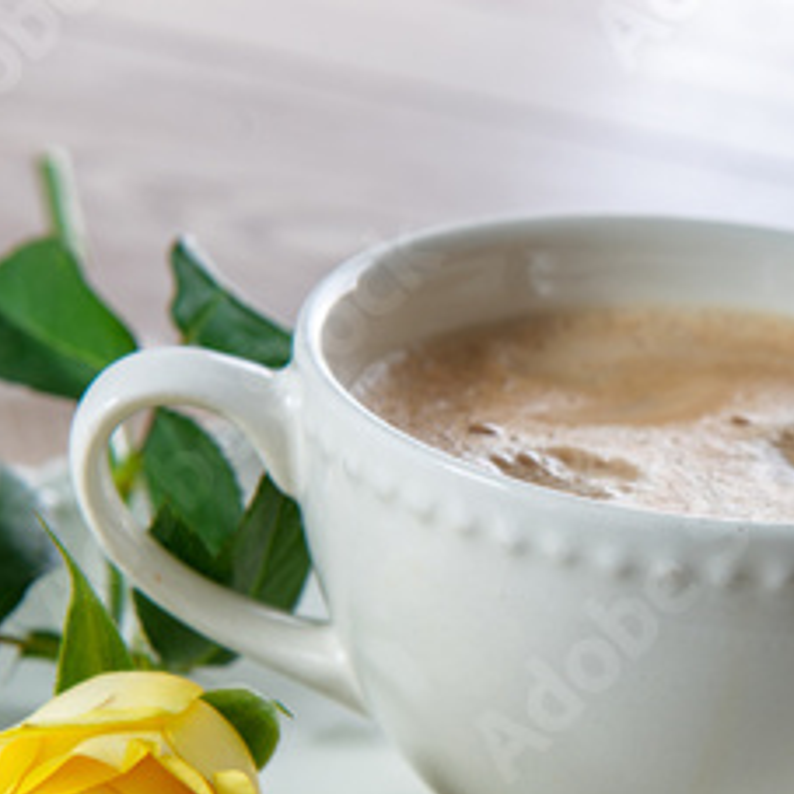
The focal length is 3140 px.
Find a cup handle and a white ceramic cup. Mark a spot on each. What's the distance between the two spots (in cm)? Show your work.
Cup handle: at (169, 571), depth ≈ 37.5 cm
White ceramic cup: at (631, 610), depth ≈ 33.8 cm
Offset in the image plane ≈ 5.6 cm
Depth offset = 37.5 − 33.8 = 3.7 cm
Straight-line distance = √(offset in the image plane² + depth offset²) = √(5.6² + 3.7²) = 6.7 cm
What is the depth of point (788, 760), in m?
0.35
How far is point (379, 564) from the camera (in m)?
0.35
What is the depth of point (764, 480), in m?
0.37
